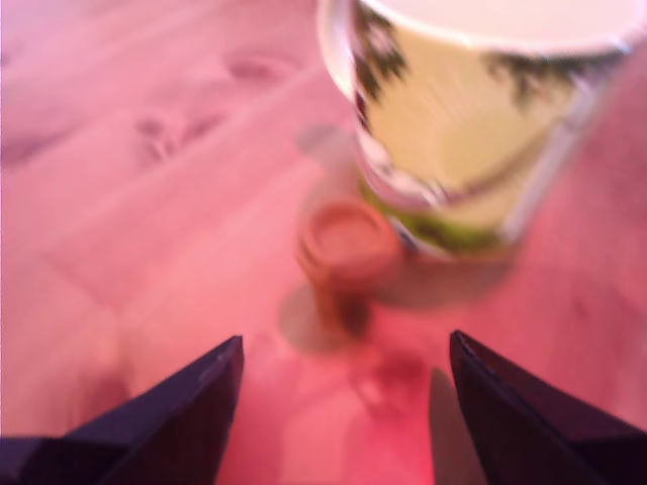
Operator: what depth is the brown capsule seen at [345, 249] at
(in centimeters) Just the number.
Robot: 13.5
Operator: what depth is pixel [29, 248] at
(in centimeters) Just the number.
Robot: 16.6
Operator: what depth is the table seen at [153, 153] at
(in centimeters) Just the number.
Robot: 20.3
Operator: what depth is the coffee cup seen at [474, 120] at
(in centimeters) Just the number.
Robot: 12.1
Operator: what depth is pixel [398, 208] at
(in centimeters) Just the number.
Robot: 15.8
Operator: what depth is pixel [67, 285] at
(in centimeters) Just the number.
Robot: 15.6
